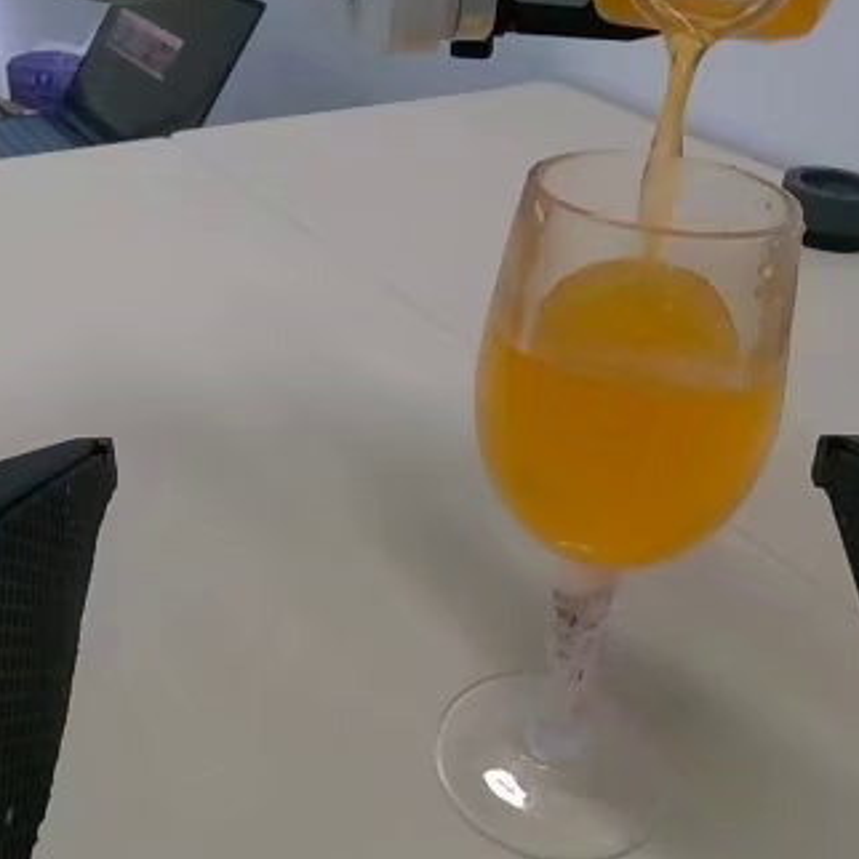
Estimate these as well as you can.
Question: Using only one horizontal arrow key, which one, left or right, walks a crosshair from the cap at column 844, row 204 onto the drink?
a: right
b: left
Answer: b

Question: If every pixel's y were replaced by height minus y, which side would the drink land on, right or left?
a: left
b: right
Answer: b

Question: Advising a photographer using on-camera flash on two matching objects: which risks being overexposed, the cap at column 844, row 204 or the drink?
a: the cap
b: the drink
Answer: b

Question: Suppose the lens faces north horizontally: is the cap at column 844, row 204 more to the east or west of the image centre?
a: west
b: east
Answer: b

